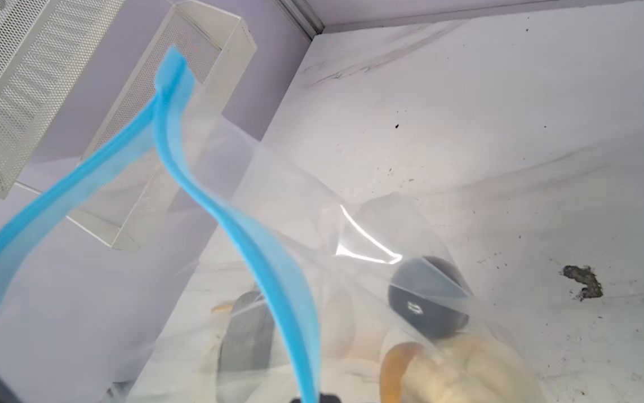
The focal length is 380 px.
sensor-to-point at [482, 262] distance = 37.2 centimeters
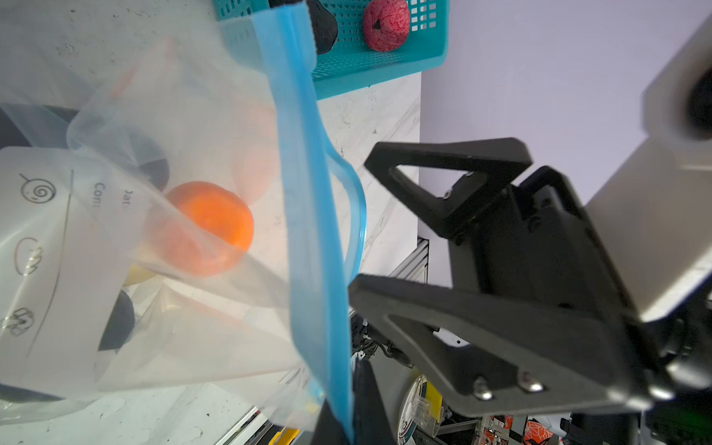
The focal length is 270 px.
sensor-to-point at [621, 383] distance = 7.8 centimeters
